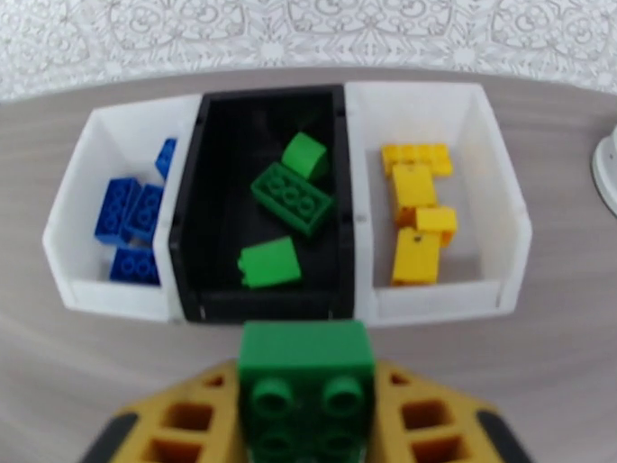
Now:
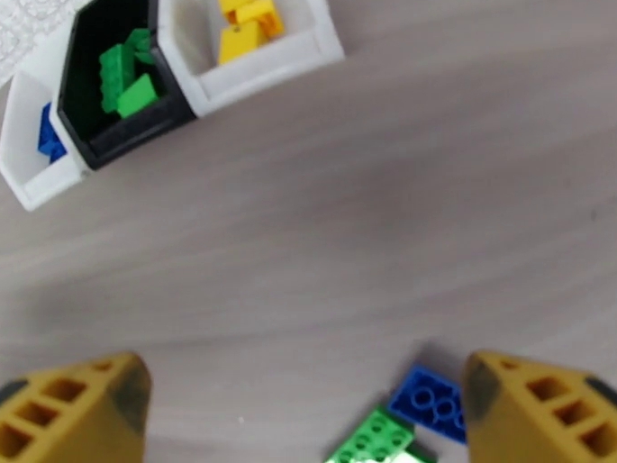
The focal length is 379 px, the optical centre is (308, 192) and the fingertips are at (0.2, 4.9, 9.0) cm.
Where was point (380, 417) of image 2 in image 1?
out of view
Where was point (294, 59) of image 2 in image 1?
[474, 306]
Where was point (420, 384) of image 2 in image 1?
out of view
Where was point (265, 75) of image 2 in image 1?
[442, 313]
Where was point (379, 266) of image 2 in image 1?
out of view
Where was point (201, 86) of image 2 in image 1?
[378, 304]
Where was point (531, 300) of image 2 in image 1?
out of view
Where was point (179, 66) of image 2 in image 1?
[367, 275]
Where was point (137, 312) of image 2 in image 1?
out of view
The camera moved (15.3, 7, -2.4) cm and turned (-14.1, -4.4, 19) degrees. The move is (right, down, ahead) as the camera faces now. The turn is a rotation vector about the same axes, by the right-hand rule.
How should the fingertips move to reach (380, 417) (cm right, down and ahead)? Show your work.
Same point in image 1: out of view, so can't triangulate
Depth by eye ≈ 19.3 cm
Right of the camera ≈ 4.3 cm
Down from the camera ≈ 13.6 cm
From the fingertips = (right, down, depth) - fingertips = (4.3, 13.6, 19.3) - (0.2, 4.9, 9.0) = (4.1, 8.7, 10.3) cm
Is that point where the fingertips would close? no
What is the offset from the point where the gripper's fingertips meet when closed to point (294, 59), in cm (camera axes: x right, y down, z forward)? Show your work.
Same point in image 1: (474, 306)
Lens distortion: too large to triangulate
Depth by eye ≈ 25.5 cm
Right of the camera ≈ -1.0 cm
Down from the camera ≈ -9.4 cm
From the fingertips = (right, down, depth) - fingertips = (-1.0, -9.4, 25.5) - (0.2, 4.9, 9.0) = (-1.2, -14.3, 16.5) cm
Is that point where the fingertips would close? no
